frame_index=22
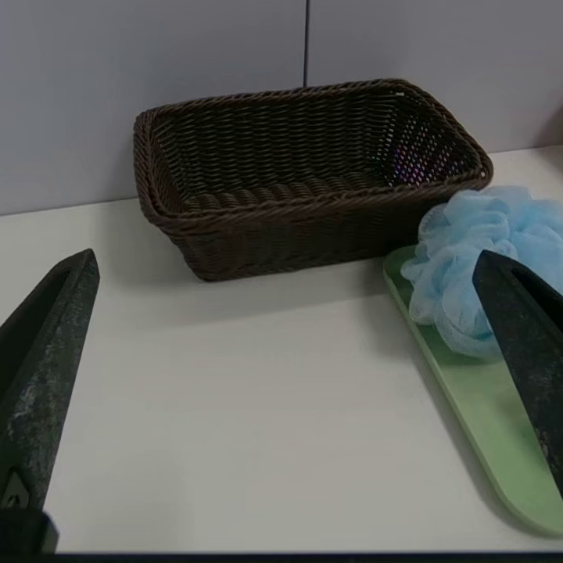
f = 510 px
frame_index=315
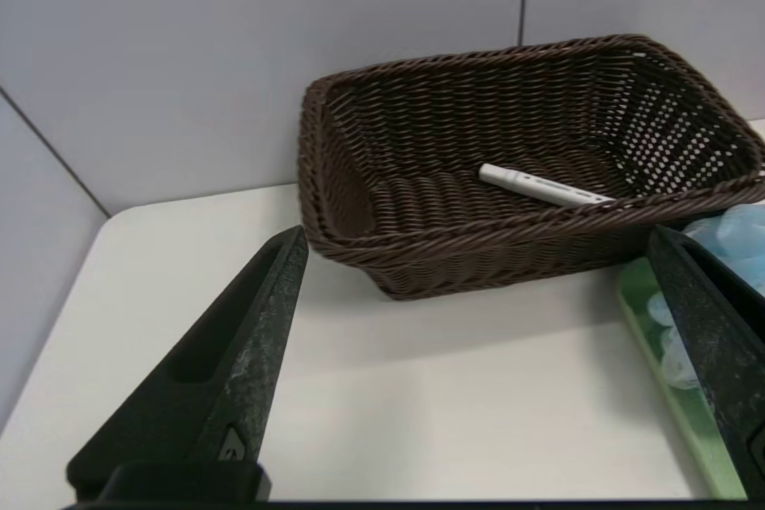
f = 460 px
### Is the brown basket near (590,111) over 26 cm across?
No.

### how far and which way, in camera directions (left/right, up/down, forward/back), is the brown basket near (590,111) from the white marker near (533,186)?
Right by 6.0 cm, then up by 7.4 cm, then forward by 3.5 cm.

